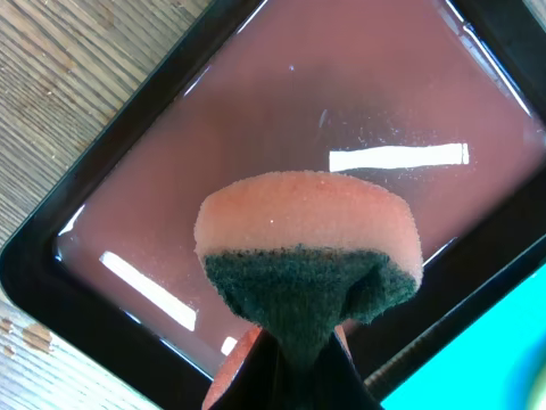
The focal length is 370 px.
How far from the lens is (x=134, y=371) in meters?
0.216

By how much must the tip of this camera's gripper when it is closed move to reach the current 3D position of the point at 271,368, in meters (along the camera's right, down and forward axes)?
(-0.006, -0.004, -0.028)

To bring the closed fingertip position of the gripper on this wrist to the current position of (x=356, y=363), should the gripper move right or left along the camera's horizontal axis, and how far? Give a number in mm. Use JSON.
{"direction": "right", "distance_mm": 45}

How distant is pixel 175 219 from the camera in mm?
221

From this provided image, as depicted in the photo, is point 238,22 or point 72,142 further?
point 72,142

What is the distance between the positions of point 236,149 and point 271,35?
0.062 metres

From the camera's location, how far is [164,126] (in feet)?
0.675

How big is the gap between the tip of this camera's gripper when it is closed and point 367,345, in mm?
146

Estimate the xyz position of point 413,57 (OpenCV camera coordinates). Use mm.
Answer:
(74, -78, 190)

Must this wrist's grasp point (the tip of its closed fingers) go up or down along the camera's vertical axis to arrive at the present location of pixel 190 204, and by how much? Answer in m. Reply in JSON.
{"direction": "up", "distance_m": 0.034}

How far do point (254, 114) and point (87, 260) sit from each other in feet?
0.439

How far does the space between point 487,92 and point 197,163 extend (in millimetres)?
164

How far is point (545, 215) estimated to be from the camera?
181 mm

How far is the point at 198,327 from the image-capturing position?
0.790ft

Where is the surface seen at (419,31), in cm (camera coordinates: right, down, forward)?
(7.6, -9.0, 18.6)

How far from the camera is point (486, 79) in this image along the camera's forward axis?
7.50 inches

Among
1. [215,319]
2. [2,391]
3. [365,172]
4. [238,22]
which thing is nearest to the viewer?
[238,22]

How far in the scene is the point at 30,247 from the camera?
20.2cm

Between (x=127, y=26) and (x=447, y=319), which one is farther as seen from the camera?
(x=447, y=319)

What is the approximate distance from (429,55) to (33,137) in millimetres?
221

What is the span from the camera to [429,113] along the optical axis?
0.648 ft

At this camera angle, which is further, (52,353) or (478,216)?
(52,353)

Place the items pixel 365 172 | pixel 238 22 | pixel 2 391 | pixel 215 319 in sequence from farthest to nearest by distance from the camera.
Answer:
1. pixel 2 391
2. pixel 215 319
3. pixel 365 172
4. pixel 238 22

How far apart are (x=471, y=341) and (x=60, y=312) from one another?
252mm

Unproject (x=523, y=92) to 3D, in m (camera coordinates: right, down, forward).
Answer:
(0.135, -0.061, 0.189)

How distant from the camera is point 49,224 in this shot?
20.6 cm

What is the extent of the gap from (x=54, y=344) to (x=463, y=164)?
0.929 ft
